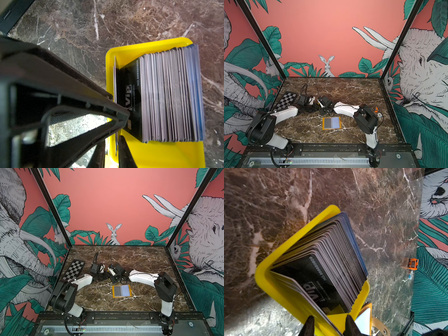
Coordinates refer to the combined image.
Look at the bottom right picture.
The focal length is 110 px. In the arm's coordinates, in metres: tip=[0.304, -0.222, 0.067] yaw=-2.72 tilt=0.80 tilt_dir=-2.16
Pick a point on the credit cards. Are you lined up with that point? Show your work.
Credit cards: pixel (335, 253)
Spot straight below the gripper: (298, 301)
Offset right in the picture: about 0.015 m
Offset up in the picture: about 0.056 m
Picture right, in the arm's axes = (cos(yaw), sin(yaw)) = (cos(-2.72), sin(-2.72)) = (-0.912, -0.409)
Picture up, in the arm's axes = (-sin(yaw), cos(yaw)) = (0.409, -0.912)
Move = offset right * picture right + offset up * picture up = 0.015 * (-0.912, -0.409) + 0.056 * (0.409, -0.912) = (0.009, -0.057) m
Target = tip + move = (0.304, -0.222) + (0.009, -0.057) = (0.313, -0.279) m
Length of the move = sqrt(0.009^2 + (-0.057)^2) = 0.058 m
Lined up (within 0.02 m)? 0.058 >= 0.02, so no
